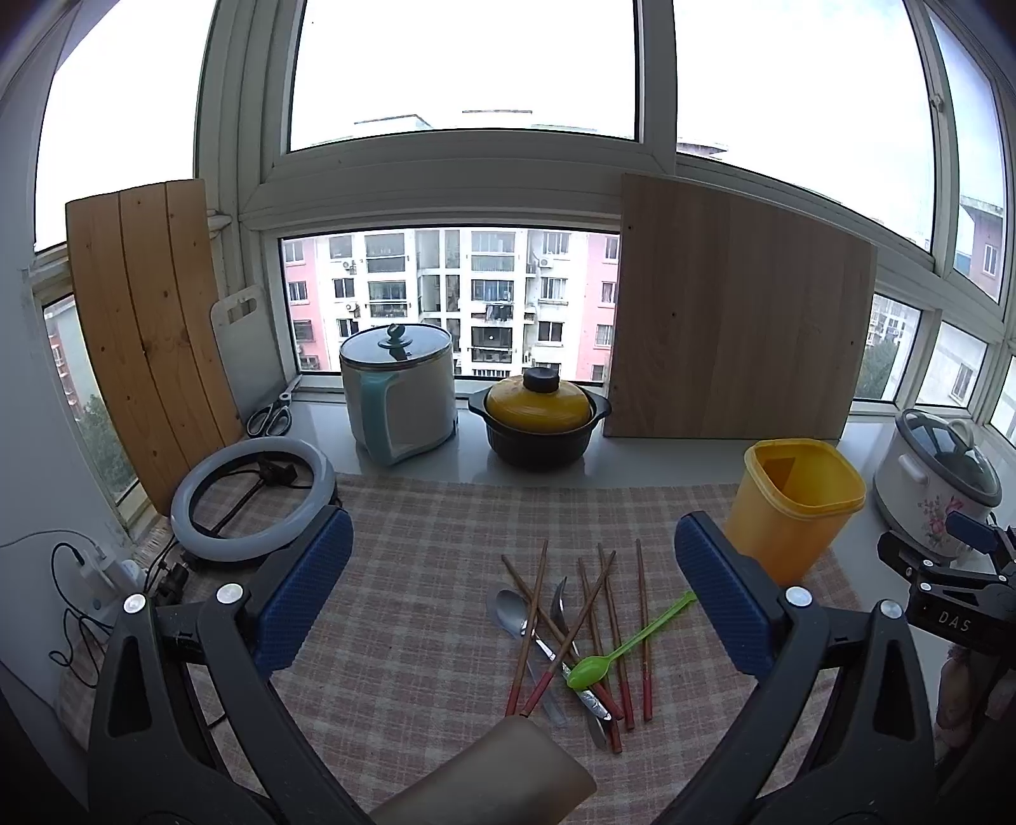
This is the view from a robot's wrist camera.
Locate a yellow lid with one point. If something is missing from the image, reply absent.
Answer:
column 538, row 412
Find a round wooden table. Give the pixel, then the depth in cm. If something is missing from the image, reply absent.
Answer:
absent
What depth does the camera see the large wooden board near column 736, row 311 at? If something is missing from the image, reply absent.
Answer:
53.3 centimetres
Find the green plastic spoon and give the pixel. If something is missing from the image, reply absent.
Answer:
column 625, row 644
